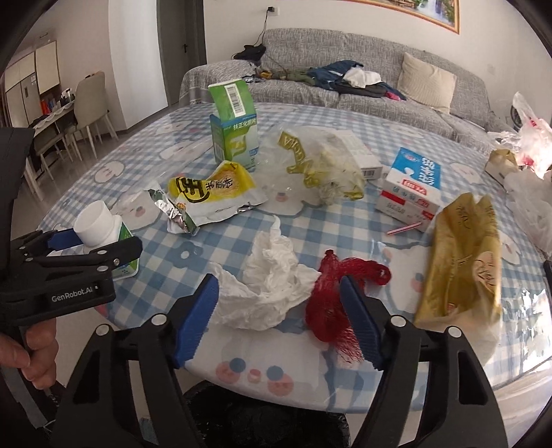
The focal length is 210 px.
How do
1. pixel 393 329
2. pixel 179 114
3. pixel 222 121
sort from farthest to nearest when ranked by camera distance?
pixel 179 114, pixel 222 121, pixel 393 329

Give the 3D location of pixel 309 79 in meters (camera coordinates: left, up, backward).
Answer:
(-0.166, 0.843, -1.022)

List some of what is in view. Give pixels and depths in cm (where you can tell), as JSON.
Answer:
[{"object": "gold bag", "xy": [462, 262], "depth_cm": 13.4}, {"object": "crumpled white tissue", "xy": [273, 283], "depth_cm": 12.5}, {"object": "blue-white milk box", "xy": [411, 186], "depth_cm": 18.5}, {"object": "clear bag", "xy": [321, 165]}, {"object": "red net", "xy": [334, 293]}, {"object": "black-lined trash bin", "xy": [262, 420]}]

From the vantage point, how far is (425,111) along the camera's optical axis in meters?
0.884

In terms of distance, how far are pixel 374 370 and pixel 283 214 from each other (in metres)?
0.163

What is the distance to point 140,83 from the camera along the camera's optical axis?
1761mm

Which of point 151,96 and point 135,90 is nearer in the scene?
point 135,90

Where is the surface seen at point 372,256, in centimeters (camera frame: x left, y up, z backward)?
(-8.1, -2.9, -17.7)

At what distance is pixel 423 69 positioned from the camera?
0.917 metres

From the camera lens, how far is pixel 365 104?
33.37 inches

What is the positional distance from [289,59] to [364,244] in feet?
5.255

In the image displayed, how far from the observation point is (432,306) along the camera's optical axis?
0.425 feet

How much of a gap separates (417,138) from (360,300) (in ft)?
1.607

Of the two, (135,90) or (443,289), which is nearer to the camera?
(443,289)

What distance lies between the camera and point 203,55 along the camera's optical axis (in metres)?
2.479

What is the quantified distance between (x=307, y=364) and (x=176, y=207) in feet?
0.550

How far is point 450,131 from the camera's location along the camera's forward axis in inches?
30.35

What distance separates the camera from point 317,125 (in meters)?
0.400
